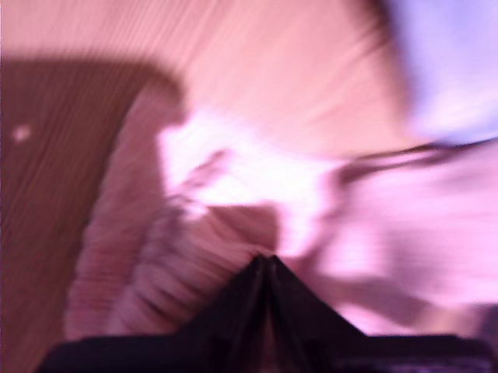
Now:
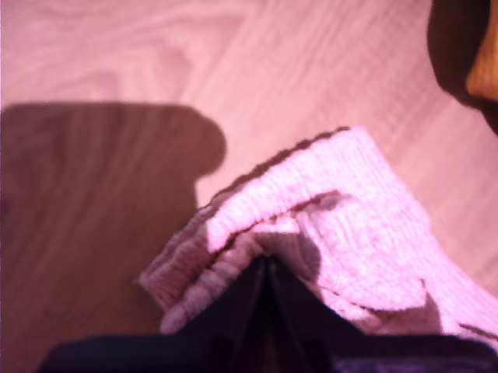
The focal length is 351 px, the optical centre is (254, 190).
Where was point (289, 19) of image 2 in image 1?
out of view
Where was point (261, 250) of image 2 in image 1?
moved
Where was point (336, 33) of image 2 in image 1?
out of view
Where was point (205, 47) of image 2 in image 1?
out of view
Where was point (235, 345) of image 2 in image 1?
on the gripper
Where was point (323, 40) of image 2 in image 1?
out of view
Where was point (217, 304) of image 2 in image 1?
on the gripper
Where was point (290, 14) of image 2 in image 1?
out of view
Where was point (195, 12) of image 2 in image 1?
out of view
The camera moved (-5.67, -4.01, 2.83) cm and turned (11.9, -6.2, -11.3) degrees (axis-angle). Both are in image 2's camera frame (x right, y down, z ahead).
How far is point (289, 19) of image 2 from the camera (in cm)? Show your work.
In image 1: out of view, so can't triangulate
Depth by eye: about 16.5 cm
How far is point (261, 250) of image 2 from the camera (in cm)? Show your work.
In image 1: it moved, so can't triangulate
Depth by eye: about 13.2 cm
